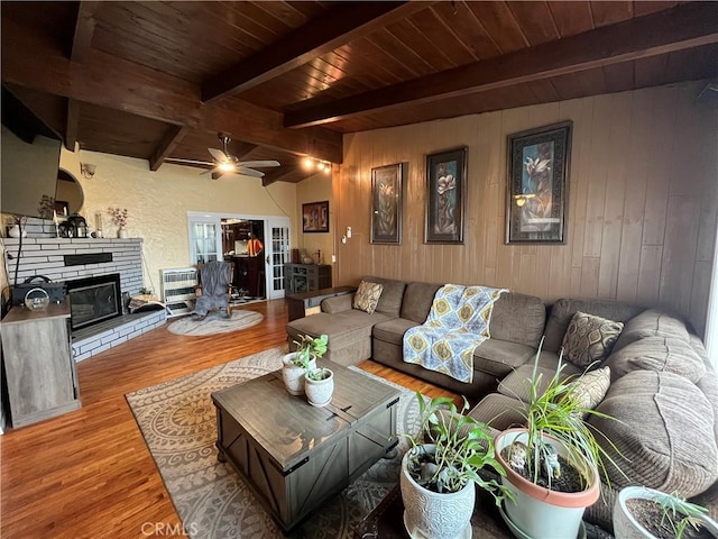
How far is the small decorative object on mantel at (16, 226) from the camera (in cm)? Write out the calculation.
Edge pixels: (16, 215), (16, 238)
Real size ≈ 23.8 cm
Size in pixels = 238 − 215 = 23 px
Focal length ≈ 300 px
Depth = focal length × real size / size in pixels = 300 × 23.8 / 23 = 310.4 cm
